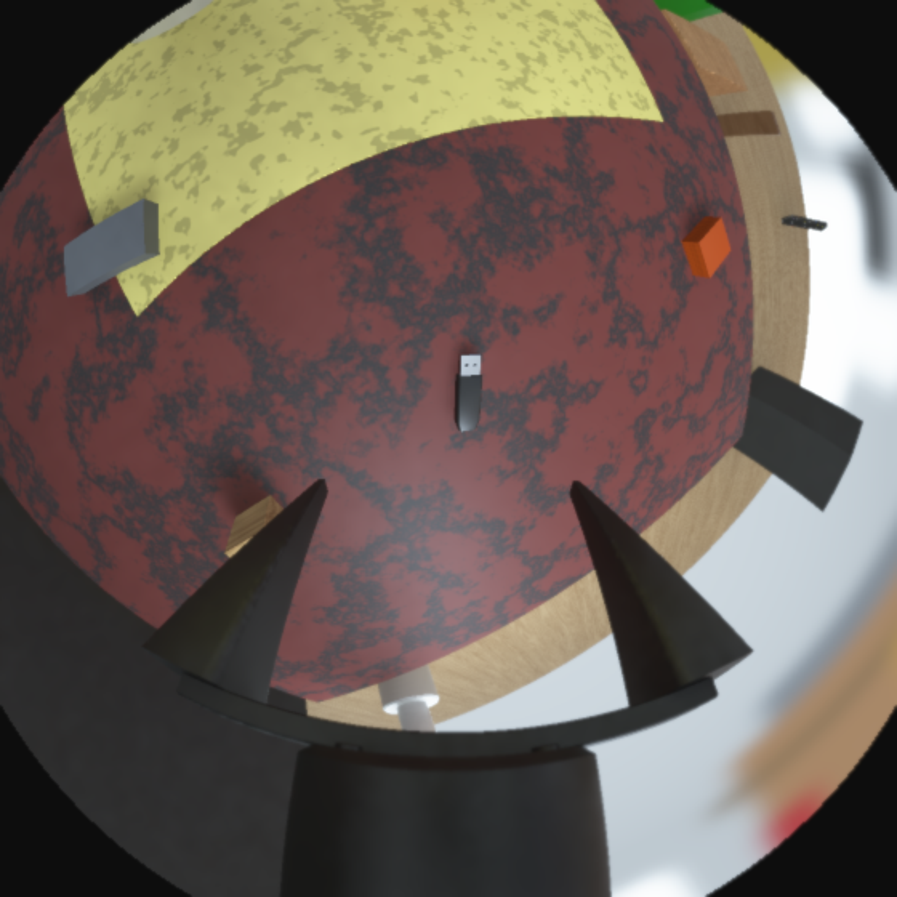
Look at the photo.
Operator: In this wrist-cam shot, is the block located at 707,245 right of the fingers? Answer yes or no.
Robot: Yes
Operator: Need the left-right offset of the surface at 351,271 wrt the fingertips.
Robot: From here, 4.9 centimeters left.
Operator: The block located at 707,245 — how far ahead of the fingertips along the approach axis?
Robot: The block located at 707,245 is 14.1 centimeters ahead.
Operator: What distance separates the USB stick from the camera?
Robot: The depth is 18.2 centimeters.
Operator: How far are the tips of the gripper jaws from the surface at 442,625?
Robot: It measures 26.3 centimeters.
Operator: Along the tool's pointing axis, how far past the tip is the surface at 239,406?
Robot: 4.9 centimeters in the pointing direction.
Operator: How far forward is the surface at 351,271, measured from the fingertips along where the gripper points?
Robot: Still 7.3 centimeters.
